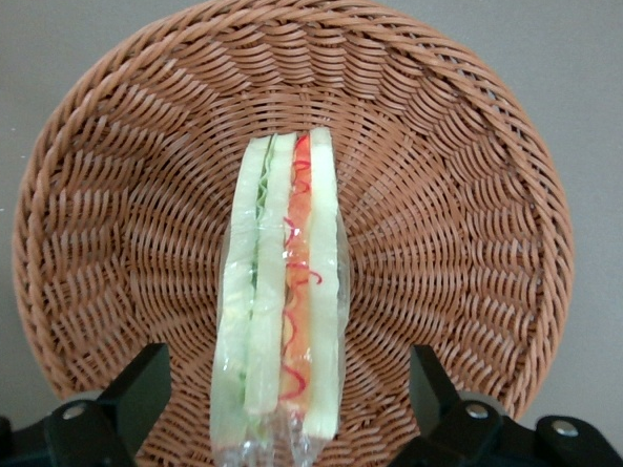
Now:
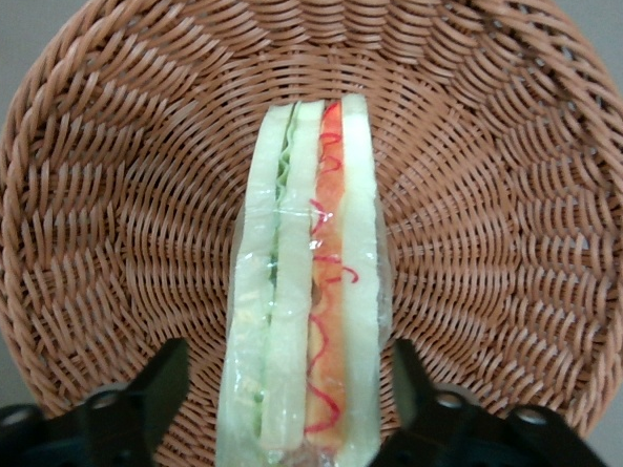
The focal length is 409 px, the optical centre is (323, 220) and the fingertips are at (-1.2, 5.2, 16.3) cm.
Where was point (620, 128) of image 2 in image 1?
[536, 153]
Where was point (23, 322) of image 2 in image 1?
[45, 327]
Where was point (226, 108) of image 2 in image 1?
[214, 140]
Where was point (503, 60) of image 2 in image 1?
[441, 98]
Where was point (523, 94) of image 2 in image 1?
[460, 125]
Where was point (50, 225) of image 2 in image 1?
[66, 243]
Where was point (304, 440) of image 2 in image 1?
[278, 405]
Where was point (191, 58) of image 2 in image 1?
[184, 99]
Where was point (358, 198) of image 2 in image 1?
[323, 216]
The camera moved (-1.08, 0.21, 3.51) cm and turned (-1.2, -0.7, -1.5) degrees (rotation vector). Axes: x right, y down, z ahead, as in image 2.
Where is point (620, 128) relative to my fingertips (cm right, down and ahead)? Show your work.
In image 1: (536, 153)
Lens distortion: small
Corrected for the turn = (536, 153) rotated by (1.2, 0.7, 1.5) degrees = (545, 149)
Disparity in x = 545 − 620 = -75 px
Pixels from centre = 545 − 323 = 222 px
Depth = (focal length × move right − pixels from centre × move ahead) ÷ disparity = (409 × (-1.08) − 222 × 3.51) ÷ (-75) = (-441.72 − 779.22) ÷ (-75) = -1220.94 ÷ (-75) = 16.3 cm
Right of the camera ≈ 12.0 cm
Down from the camera ≈ -3.7 cm
From the fingertips = (right, down, depth) − fingertips = (12.0, -3.7, 16.3) − (-1.2, 5.2, 16.3) = (13.2, -8.9, 0.0) cm
Between the fingers? no
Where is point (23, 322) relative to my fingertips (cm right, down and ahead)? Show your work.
In image 1: (45, 327)
Lens distortion: small
Corrected for the turn = (45, 327) rotated by (1.2, 0.7, 1.5) degrees = (51, 310)
Disparity in x = 51 − 23 = 28 px
Pixels from centre = 51 − 323 = -272 px
Depth = (focal length × move right − pixels from centre × move ahead) ÷ disparity = (409 × (-1.08) − (-272) × 3.51) ÷ 28 = (-441.72 − (-954.72)) ÷ 28 = 513 ÷ 28 = 18.3 cm
Right of the camera = (x − centre x) × depth ÷ focal length = (23 − 323) × 18.3 ÷ 409 = -13.4 cm
Down from the camera = (y − centre y) × depth ÷ focal length = (322 − 220) × 18.3 ÷ 409 = 4.6 cm
From the fingertips = (right, down, depth) − fingertips = (-13.4, 4.6, 18.3) − (-1.2, 5.2, 16.3) = (-12.2, -0.6, 2.0) cm
Between the fingers? no
